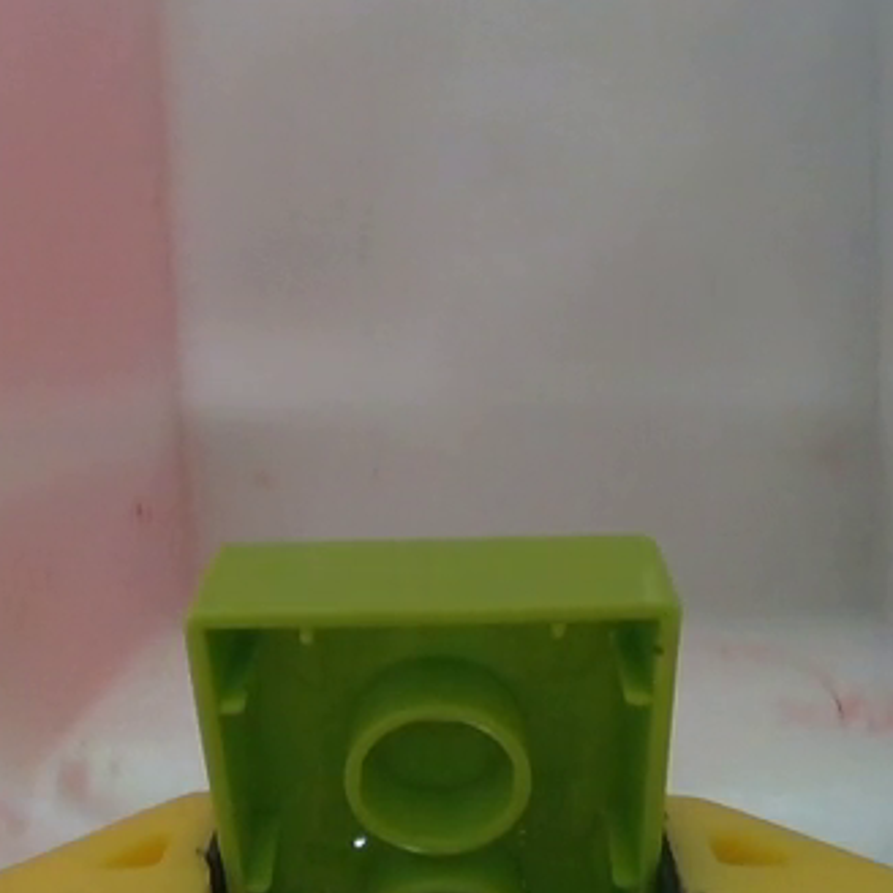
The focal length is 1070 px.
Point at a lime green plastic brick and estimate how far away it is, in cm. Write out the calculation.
Pixel: (434, 714)
Edges: (219, 819), (660, 819)
Apparent size = 660 - 219 = 441 px
Physical size ≈ 3.0 cm
Distance = focal length * physical size / apparent size = 1070 * 3.0 / 441 = 7.3 cm
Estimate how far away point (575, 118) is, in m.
0.144
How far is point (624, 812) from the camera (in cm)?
7.6
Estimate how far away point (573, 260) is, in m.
0.146
